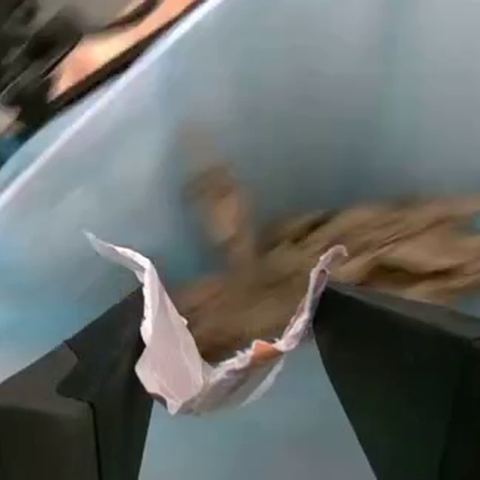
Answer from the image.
Left or right: where is the white paper scrap at (168, 346) relative to the jaws? Tell me briefly.
=> Left, judging by the image.
